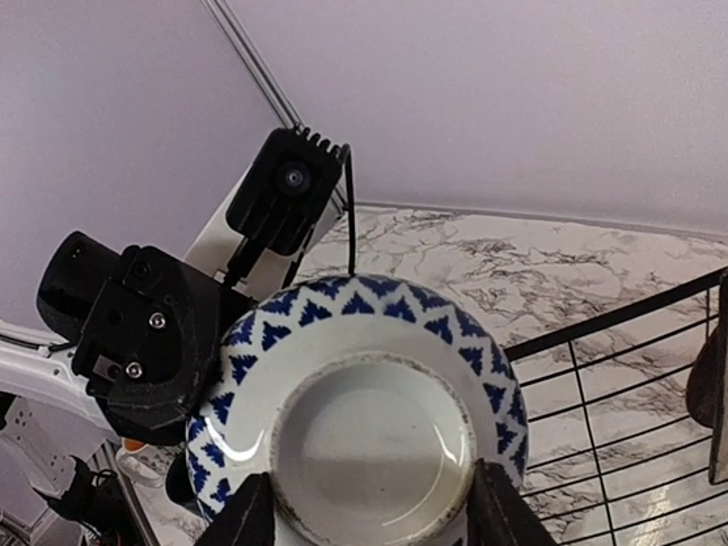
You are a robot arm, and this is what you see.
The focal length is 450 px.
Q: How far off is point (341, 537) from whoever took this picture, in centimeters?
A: 8.8 centimeters, roughly.
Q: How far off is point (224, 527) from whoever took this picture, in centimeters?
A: 7.0 centimeters, roughly.
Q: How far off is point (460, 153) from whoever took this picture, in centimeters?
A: 68.7 centimeters, roughly.
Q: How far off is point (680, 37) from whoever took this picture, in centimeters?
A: 33.7 centimeters, roughly.
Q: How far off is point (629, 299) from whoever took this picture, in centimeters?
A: 45.7 centimeters, roughly.
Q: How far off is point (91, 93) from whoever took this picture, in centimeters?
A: 65.9 centimeters, roughly.
